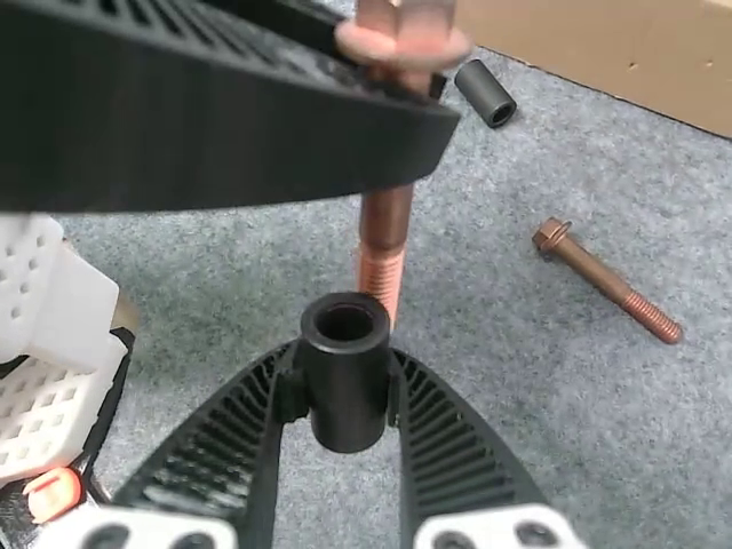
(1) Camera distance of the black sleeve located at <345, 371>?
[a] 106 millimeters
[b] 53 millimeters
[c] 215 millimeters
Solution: [a]
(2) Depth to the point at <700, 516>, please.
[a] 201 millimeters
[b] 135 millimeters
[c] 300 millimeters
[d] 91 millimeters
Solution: [a]
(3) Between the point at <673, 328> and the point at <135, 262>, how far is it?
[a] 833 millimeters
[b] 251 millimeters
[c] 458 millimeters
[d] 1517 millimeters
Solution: [b]
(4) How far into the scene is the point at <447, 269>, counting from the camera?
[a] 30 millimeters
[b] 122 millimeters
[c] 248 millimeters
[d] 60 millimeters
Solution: [c]
